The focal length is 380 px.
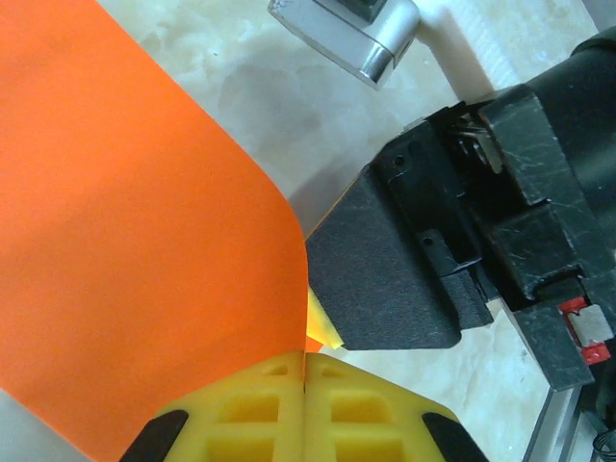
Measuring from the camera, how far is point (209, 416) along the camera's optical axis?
6.3cm

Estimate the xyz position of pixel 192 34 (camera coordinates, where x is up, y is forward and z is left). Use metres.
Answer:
(0.086, 0.161, 0.046)

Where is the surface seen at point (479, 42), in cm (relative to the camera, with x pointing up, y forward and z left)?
(4.8, 9.5, -4.5)

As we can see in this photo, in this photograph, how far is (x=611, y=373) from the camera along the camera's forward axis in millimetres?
267

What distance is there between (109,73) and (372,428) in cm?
14.7

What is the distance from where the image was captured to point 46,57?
0.428 ft

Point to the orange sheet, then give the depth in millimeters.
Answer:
(126, 242), 132 millimeters

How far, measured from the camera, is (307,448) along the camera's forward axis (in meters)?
0.06

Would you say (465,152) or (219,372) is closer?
(465,152)

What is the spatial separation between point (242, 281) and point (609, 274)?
0.374 feet

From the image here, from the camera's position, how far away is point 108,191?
0.434ft

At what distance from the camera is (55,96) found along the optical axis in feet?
0.43

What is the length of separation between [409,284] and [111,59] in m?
0.13

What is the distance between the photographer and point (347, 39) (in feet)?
0.35

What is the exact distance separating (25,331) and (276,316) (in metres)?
0.08

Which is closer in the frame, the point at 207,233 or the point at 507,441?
the point at 207,233

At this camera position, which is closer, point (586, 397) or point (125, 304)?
point (125, 304)

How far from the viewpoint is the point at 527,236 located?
0.08m
